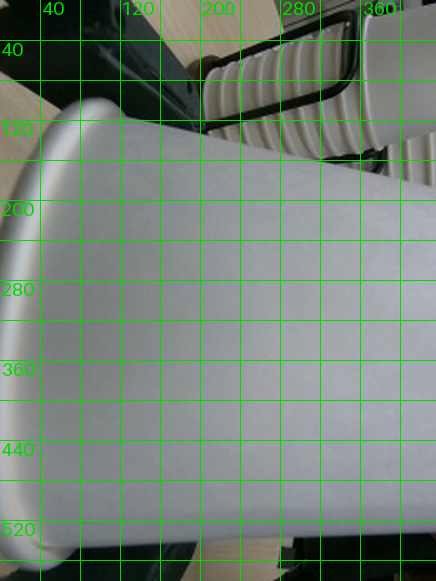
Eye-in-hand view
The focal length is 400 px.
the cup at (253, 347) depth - 57 mm
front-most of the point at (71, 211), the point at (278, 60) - the point at (71, 211)
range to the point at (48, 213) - 59 mm
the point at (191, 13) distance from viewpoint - 306 mm
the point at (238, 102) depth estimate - 275 mm
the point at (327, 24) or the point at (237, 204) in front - the point at (237, 204)
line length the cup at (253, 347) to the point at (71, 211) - 34 mm
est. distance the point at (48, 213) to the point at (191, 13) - 323 mm
